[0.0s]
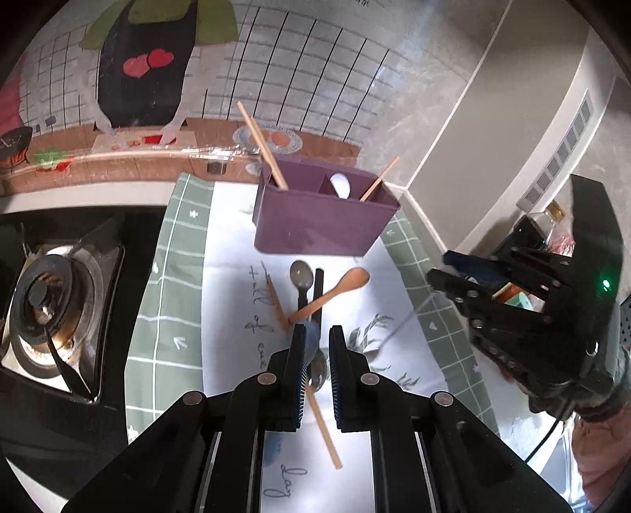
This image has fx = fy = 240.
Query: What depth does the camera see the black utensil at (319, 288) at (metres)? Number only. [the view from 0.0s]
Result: 0.315
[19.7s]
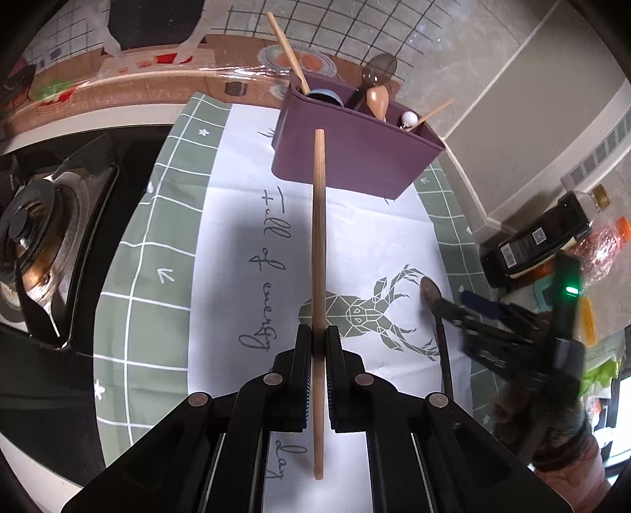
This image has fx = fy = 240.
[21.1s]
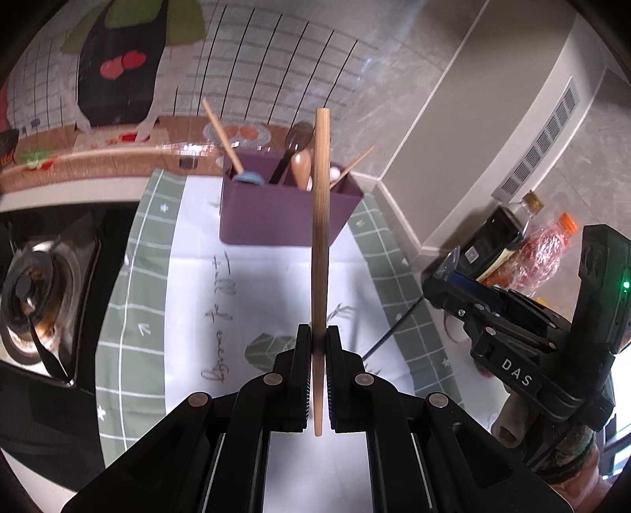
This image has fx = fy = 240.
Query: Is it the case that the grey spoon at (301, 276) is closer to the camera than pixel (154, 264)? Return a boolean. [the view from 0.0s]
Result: False
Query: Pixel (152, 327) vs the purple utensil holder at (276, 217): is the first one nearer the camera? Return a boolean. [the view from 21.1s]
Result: True
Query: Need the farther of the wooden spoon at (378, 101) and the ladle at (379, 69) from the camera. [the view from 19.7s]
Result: ladle
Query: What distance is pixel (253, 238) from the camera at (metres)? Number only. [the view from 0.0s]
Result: 0.331
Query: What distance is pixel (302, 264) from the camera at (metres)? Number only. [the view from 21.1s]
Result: 0.349
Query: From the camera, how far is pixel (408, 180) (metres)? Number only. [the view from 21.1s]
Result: 0.426
